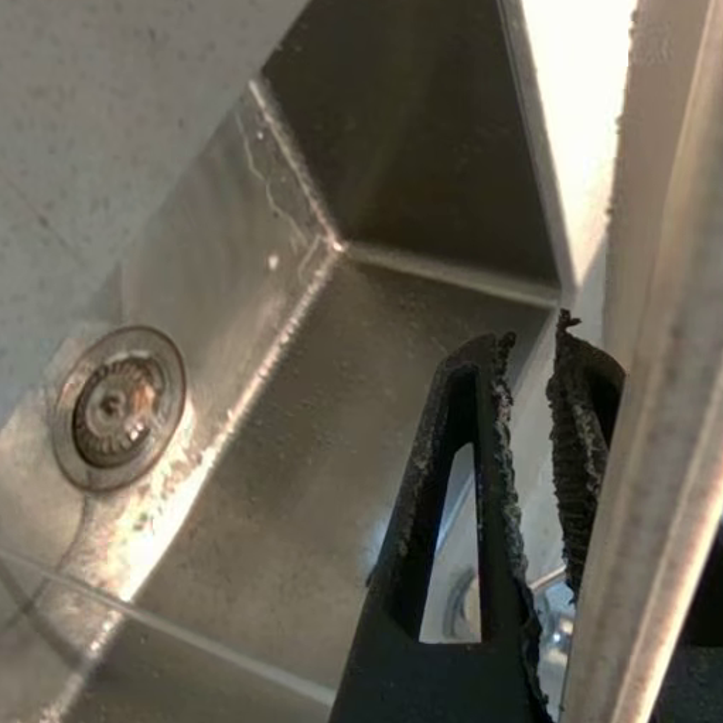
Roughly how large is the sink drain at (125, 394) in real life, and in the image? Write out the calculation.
Real size ≈ 11.5 cm
Edge pixels: (74, 481), (162, 334)
Size in pixels = √((162 - 74)² + (481 - 334)²) = 171 px
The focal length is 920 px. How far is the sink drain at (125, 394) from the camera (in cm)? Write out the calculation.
Distance from the camera = focal length × real size / size in pixels = 920 × 11.5 / 171 = 61.9 cm
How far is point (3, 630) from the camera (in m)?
0.576
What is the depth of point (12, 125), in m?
0.241
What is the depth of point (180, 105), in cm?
29.1
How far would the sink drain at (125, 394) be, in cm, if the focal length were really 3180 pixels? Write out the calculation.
Distance from the camera = focal length × real size / size in pixels = 3180 × 11.5 / 171 = 213.9 cm
